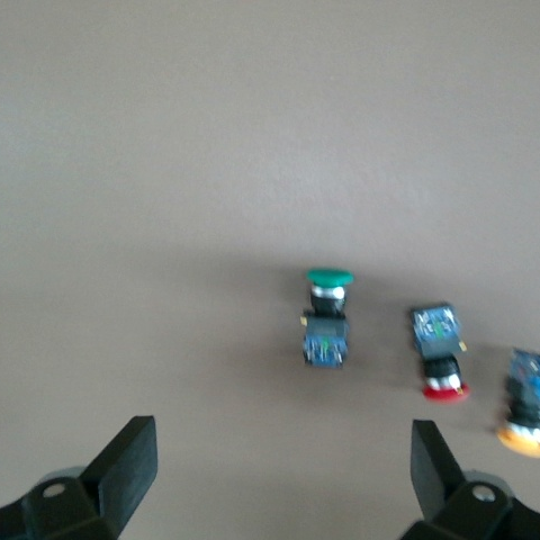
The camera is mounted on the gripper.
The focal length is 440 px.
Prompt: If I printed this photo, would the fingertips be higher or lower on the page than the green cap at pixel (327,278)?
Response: lower

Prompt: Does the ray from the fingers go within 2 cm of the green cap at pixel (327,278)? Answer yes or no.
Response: no

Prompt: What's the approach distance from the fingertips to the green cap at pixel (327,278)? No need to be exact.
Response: approximately 19 cm

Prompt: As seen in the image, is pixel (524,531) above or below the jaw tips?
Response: below

